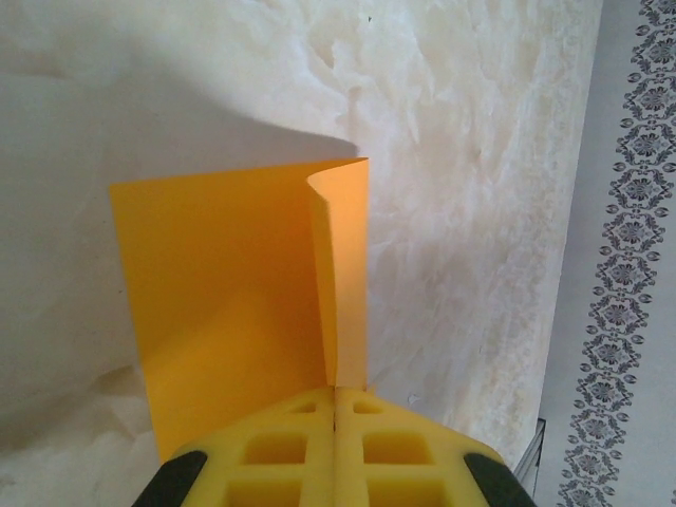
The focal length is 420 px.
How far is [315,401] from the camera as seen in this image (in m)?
0.083

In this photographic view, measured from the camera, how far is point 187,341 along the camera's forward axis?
0.112 metres

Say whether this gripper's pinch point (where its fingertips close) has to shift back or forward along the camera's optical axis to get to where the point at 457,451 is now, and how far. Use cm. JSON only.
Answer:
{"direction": "back", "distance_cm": 2.9}

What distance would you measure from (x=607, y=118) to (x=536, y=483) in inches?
22.72

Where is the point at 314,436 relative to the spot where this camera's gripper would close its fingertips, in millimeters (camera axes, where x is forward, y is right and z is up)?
(-24, -4, 4)

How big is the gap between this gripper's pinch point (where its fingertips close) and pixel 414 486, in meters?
0.036

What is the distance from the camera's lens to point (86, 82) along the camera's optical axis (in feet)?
0.276

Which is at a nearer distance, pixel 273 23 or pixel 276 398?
pixel 273 23

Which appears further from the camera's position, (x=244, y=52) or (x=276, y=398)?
(x=276, y=398)

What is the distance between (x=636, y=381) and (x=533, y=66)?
49.8 cm

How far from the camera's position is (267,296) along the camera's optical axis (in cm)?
13.1

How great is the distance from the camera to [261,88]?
0.392 feet

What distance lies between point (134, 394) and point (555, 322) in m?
0.669

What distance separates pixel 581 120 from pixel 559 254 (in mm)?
173

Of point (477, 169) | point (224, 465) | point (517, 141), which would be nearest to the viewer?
point (224, 465)

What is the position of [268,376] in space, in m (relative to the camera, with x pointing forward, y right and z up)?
(0.136, -0.020, -0.039)

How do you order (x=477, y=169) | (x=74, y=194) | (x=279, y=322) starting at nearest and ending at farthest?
1. (x=74, y=194)
2. (x=279, y=322)
3. (x=477, y=169)

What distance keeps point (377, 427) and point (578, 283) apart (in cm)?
65.2

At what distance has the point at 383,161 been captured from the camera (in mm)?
177

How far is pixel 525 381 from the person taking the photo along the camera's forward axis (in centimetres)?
49.0

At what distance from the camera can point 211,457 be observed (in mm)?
63

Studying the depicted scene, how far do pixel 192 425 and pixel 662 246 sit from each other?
0.657 meters

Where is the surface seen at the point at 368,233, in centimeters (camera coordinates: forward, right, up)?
(17.4, 1.5, 1.0)

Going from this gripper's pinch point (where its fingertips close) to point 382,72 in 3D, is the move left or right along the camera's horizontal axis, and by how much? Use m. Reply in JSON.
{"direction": "right", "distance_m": 0.020}

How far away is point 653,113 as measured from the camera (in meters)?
0.550

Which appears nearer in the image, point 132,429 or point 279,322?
point 132,429

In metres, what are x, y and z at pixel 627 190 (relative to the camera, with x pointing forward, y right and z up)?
(0.572, 0.413, 0.092)
